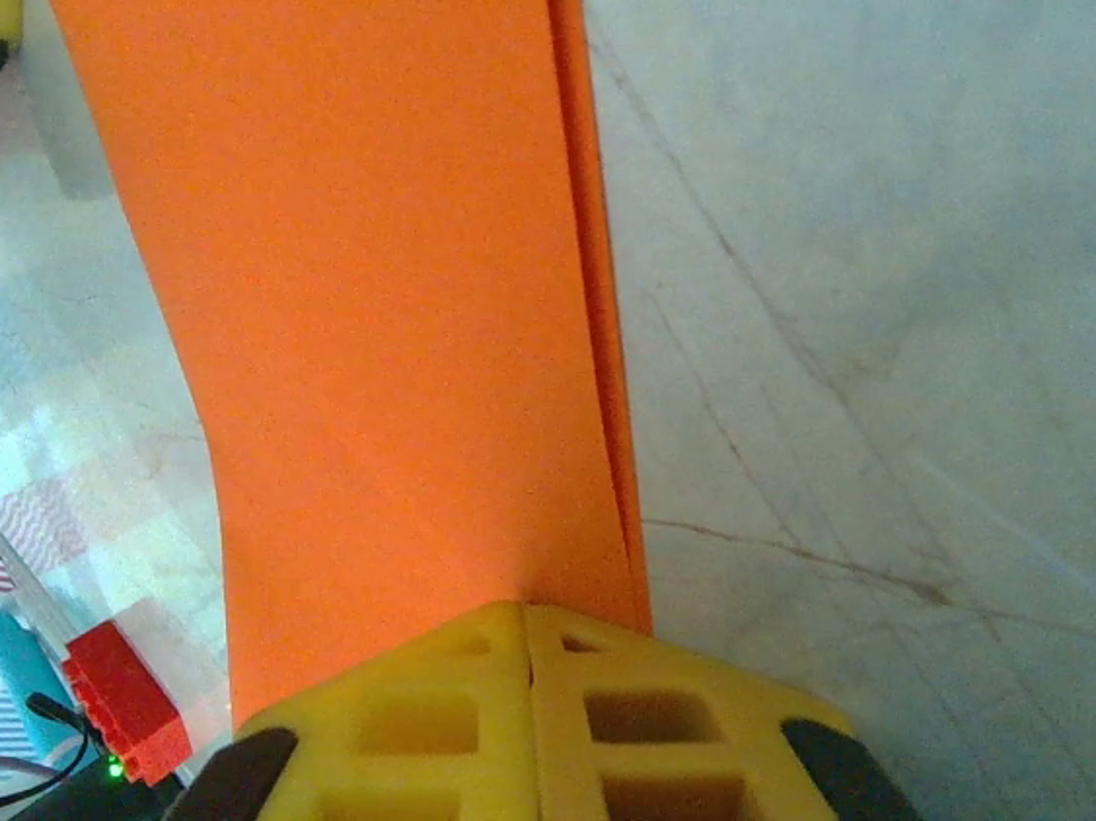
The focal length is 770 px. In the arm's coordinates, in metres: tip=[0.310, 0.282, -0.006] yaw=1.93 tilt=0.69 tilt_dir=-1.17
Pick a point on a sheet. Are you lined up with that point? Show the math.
Sheet: pixel (365, 277)
Where the gripper would land if it went straight down: (540, 645)
Error right in the picture ≈ -0.017 m
Error up in the picture ≈ 0.046 m
Picture right, in the arm's axes = (cos(yaw), sin(yaw)) = (cos(1.93), sin(1.93)) = (-0.352, 0.936)
Picture up, in the arm's axes = (-sin(yaw), cos(yaw)) = (-0.936, -0.352)
Move = error right * picture right + error up * picture up = -0.017 * (-0.352, 0.936) + 0.046 * (-0.936, -0.352) = (-0.037, -0.032) m
Target = tip + move = (0.310, 0.282) + (-0.037, -0.032) = (0.273, 0.250) m
Distance to move = sqrt((-0.037)^2 + (-0.032)^2) = 0.049 m
Lined up (within 0.02 m)? 0.049 >= 0.02, so no
